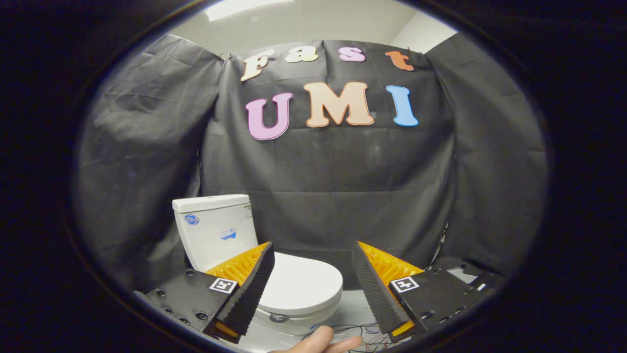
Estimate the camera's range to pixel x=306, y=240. It's roughly 815 millimeters from the lens.
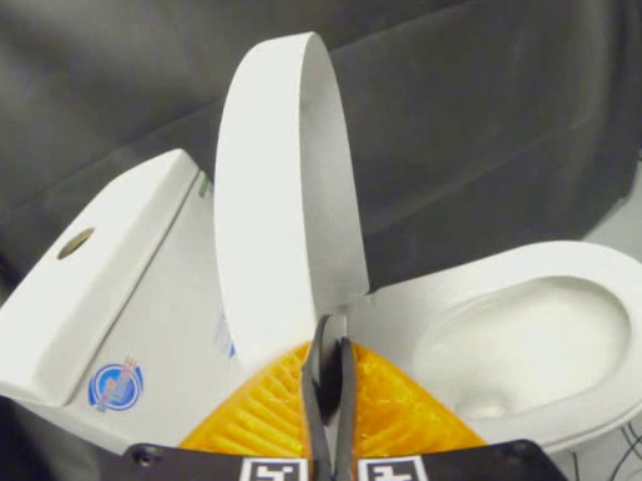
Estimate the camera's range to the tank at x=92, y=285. It's roughly 251 millimeters from the lens.
